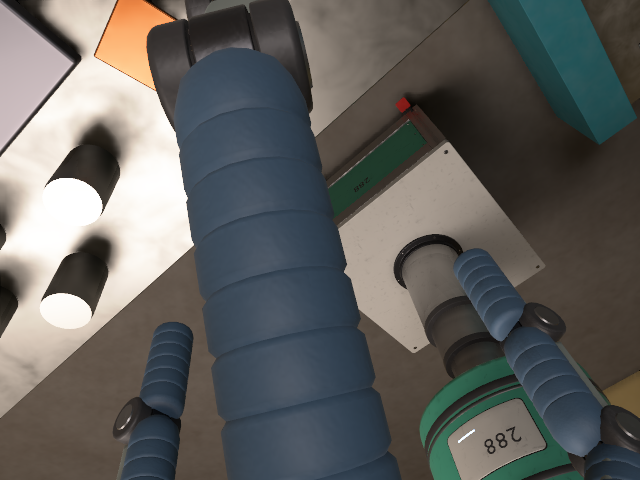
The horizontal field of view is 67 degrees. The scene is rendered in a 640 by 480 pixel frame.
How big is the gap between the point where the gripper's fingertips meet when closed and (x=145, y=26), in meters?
0.352

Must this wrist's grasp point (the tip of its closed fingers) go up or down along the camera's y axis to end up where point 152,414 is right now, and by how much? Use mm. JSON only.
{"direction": "down", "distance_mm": 64}

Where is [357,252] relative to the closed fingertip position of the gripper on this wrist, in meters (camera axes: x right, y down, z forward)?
(0.106, 0.038, 1.105)

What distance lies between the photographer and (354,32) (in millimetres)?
463

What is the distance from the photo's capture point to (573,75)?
1.181 meters

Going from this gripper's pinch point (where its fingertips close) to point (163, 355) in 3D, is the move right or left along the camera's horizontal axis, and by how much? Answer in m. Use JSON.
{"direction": "left", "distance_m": 0.051}

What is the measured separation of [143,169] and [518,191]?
1402 millimetres

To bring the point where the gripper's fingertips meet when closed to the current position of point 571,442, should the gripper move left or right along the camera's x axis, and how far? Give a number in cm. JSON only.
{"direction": "right", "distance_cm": 7.4}

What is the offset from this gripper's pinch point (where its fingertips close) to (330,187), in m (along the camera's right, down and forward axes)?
(0.037, -0.148, 1.231)

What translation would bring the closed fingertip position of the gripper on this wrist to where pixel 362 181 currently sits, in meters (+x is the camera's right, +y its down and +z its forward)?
(0.121, -0.153, 1.124)

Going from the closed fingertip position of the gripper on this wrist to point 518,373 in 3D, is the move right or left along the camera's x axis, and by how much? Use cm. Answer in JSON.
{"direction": "right", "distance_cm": 6.8}

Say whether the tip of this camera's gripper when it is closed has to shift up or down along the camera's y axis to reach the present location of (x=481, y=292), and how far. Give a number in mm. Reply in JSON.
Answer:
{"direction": "down", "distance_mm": 24}

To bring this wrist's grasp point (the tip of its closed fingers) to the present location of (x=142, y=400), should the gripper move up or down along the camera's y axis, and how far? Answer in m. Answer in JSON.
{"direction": "down", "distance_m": 0.059}

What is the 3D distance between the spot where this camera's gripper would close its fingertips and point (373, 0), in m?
0.354

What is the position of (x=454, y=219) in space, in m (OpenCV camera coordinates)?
(0.351, -0.054, 1.259)

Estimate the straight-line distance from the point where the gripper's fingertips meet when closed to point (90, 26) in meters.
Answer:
0.375

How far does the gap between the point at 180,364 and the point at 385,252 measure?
1.138 meters

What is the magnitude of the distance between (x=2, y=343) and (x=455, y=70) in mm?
1245

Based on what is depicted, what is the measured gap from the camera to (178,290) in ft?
5.513

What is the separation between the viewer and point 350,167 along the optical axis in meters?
1.387
